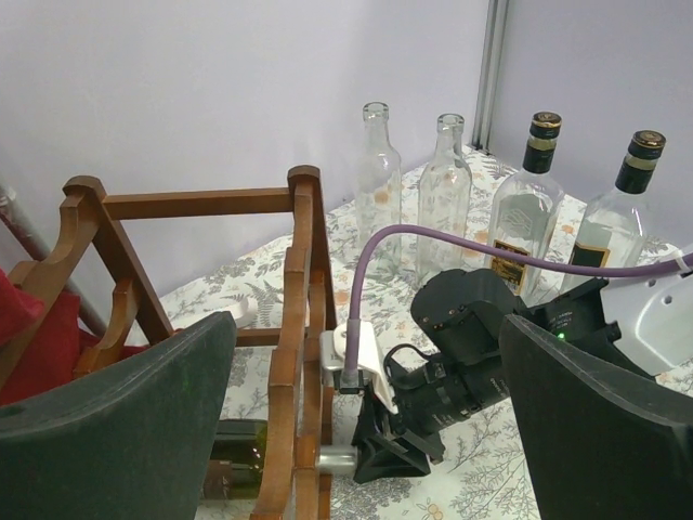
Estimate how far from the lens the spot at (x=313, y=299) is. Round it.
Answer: Around 19 in
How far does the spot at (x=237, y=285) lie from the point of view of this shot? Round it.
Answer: Around 28 in
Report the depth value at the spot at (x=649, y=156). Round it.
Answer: Around 16 in
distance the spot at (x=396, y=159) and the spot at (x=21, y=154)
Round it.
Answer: Around 16 in
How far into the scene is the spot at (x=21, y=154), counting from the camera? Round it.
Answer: Around 20 in
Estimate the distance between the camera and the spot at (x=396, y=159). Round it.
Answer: Around 23 in
